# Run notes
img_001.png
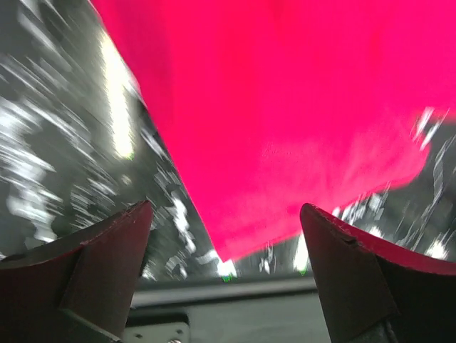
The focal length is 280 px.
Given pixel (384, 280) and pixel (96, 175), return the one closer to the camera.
pixel (384, 280)
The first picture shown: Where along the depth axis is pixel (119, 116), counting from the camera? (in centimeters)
17.9
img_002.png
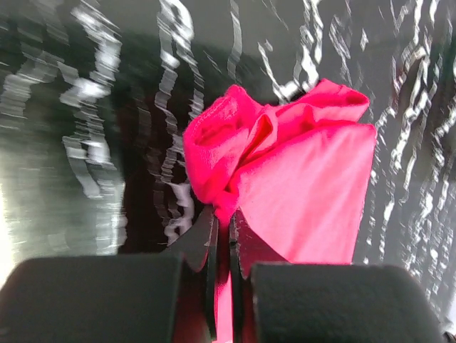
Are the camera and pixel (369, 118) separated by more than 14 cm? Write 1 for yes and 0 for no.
1
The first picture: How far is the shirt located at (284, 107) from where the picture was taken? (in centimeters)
19.3
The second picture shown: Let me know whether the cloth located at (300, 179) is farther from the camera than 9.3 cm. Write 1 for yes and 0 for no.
1
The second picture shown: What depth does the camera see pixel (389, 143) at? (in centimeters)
36.0
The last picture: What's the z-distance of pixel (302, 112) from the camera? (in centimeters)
21.9
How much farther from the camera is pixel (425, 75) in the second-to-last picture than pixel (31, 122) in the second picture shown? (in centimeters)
3.8
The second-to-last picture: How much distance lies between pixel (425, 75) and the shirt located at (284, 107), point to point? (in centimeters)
10.6
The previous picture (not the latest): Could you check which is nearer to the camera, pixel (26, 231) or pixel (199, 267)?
pixel (26, 231)
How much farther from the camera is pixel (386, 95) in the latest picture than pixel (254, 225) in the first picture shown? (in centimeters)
9.1
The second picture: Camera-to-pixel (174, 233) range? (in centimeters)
22.8
